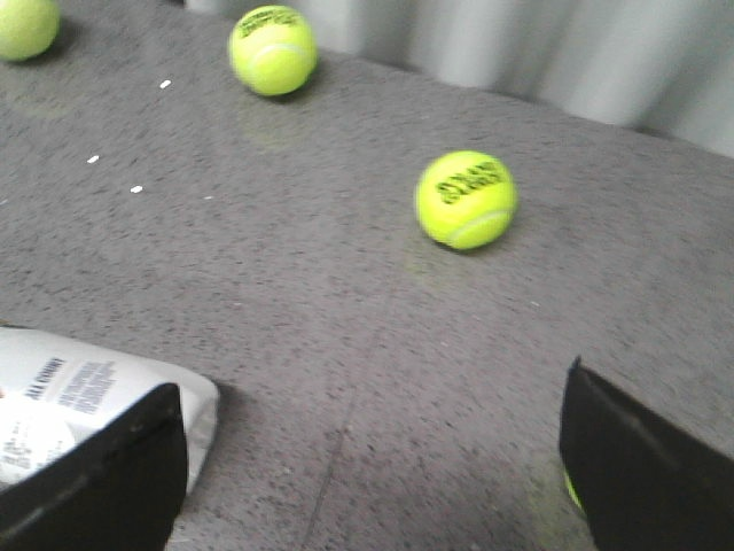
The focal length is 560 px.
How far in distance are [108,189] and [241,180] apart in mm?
96

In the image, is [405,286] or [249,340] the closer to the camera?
[249,340]

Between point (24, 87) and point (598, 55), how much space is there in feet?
1.568

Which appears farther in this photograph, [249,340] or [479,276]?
[479,276]

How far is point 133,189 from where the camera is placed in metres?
0.423

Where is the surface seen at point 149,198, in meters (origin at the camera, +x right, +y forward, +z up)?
(-0.158, 0.421, 0.048)

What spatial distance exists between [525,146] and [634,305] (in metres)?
0.163

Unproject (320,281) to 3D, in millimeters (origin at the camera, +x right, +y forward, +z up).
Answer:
(-30, 394, -14)

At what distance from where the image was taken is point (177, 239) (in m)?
0.403

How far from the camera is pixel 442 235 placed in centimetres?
38.6

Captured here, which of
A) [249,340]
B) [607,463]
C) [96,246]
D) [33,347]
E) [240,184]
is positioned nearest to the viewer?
[607,463]

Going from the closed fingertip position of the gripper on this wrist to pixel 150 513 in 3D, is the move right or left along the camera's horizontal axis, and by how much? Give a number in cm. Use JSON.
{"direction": "left", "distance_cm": 3.9}

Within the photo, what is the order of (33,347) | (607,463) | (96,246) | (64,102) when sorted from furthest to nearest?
(64,102)
(96,246)
(33,347)
(607,463)

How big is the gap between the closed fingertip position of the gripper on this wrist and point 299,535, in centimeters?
22.4

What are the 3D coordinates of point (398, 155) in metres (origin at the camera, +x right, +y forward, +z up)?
(0.029, 0.467, 0.088)

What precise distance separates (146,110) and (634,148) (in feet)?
1.372

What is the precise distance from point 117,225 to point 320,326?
0.541 feet

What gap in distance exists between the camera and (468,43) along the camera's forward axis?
19.42 inches

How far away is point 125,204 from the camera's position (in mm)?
415

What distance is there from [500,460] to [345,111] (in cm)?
30.7

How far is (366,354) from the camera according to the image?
0.367m

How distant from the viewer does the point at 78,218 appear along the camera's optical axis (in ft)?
1.328

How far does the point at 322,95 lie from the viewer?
0.499 meters

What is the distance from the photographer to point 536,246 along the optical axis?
0.429 meters

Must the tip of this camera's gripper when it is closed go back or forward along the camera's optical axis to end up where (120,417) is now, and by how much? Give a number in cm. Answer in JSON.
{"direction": "back", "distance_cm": 1.9}

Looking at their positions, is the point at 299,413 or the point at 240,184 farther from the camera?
the point at 240,184

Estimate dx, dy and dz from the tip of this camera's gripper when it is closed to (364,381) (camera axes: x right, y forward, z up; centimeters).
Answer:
(-0.2, 23.9, -4.3)
